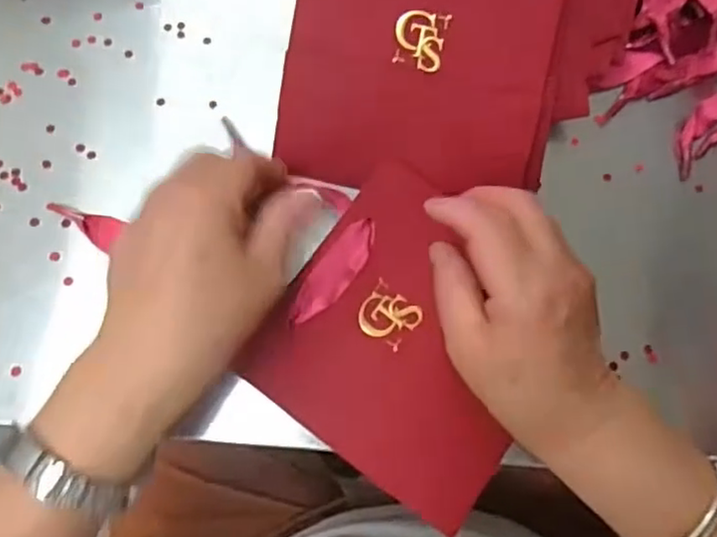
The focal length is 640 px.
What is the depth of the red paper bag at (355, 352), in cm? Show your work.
Endpoints: (290, 287), (509, 445)
Physical size: about 14.1 cm
Size in the image = sqrt((509 - 290)^2 + (445 - 287)^2) = 270 px
Distance from the camera = focal length * physical size / size in the image = 640 * 14.1 / 270 = 33.4 cm
